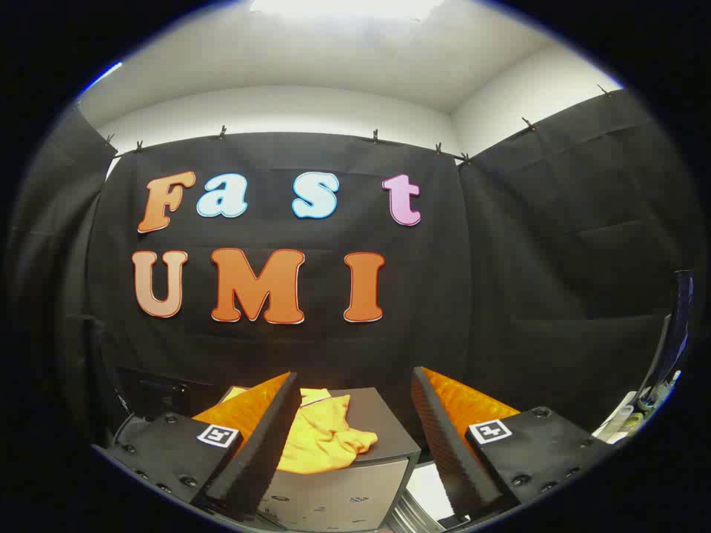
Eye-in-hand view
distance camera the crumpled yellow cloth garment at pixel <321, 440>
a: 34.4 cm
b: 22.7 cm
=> a
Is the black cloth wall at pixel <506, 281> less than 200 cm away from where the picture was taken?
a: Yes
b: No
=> a
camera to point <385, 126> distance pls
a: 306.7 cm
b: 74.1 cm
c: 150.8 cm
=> c
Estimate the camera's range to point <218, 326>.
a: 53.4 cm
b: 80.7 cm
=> b
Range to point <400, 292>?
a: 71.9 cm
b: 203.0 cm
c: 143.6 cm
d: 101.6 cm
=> d
